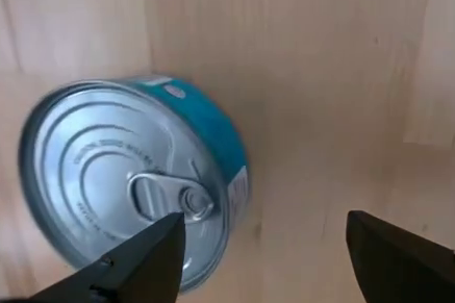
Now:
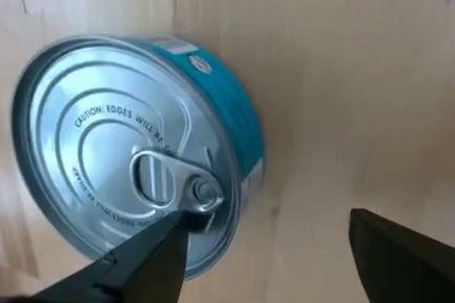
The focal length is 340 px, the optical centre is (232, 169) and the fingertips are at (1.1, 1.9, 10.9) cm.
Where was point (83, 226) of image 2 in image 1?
[91, 254]
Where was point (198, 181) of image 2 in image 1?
[189, 193]
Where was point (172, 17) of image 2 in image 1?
[150, 60]
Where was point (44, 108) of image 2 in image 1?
[46, 150]
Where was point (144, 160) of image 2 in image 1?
[139, 183]
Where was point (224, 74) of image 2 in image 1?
[198, 98]
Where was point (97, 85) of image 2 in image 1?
[91, 123]
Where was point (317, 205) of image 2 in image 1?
[297, 216]
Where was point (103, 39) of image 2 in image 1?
[93, 85]
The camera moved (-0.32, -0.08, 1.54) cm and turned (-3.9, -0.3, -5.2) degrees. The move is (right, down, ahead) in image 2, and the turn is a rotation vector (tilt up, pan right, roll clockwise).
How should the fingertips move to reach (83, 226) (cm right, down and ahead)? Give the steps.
Match in image 1: (91, 254)
Lens distortion: small
Corrected for the turn = (91, 254) rotated by (3.9, 0.3, 5.2) degrees = (89, 217)
Disparity in y = 217 - 226 = -9 px, too small to triangulate
Depth by eye ~ 12.1 cm
Right of the camera = (x - centre x) * depth / focal length = (83 - 232) * 12.1 / 340 = -5.3 cm
Down from the camera = (y - centre y) * depth / focal length = (226 - 169) * 12.1 / 340 = 2.0 cm
From the fingertips = (right, down, depth) - fingertips = (-5.3, 2.0, 12.1) - (1.1, 1.9, 10.9) = (-6.4, 0.1, 1.2) cm
Between the fingers? no
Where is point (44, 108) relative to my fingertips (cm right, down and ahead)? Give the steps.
Match in image 1: (46, 150)
Lens distortion: small
Corrected for the turn = (46, 150) rotated by (3.9, 0.3, 5.2) degrees = (50, 110)
Disparity in x = 50 - 44 = 6 px, too small to triangulate
Depth by eye ~ 10.7 cm
Right of the camera = (x - centre x) * depth / focal length = (44 - 232) * 10.7 / 340 = -5.9 cm
Down from the camera = (y - centre y) * depth / focal length = (108 - 169) * 10.7 / 340 = -1.9 cm
From the fingertips = (right, down, depth) - fingertips = (-5.9, -1.9, 10.7) - (1.1, 1.9, 10.9) = (-7.0, -3.8, -0.2) cm
Between the fingers? no
